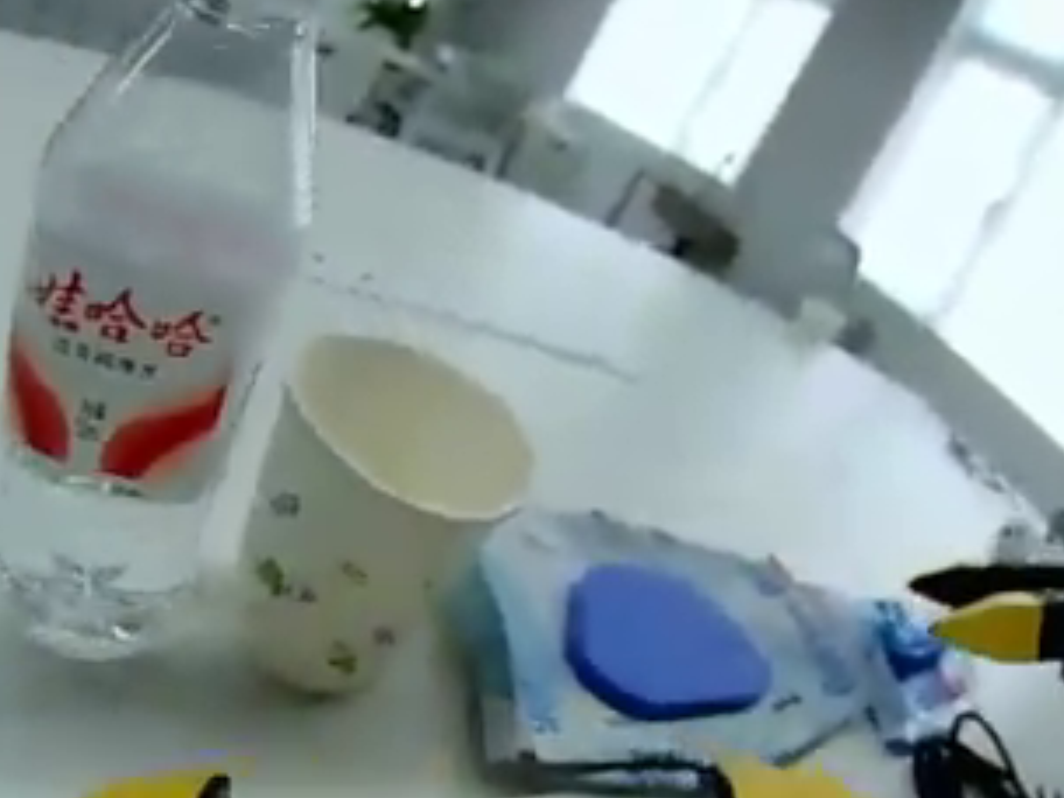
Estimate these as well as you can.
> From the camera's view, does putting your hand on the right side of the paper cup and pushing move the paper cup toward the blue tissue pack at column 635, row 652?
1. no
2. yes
1. no
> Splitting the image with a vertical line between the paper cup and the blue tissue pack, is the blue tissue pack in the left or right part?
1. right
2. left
1. right
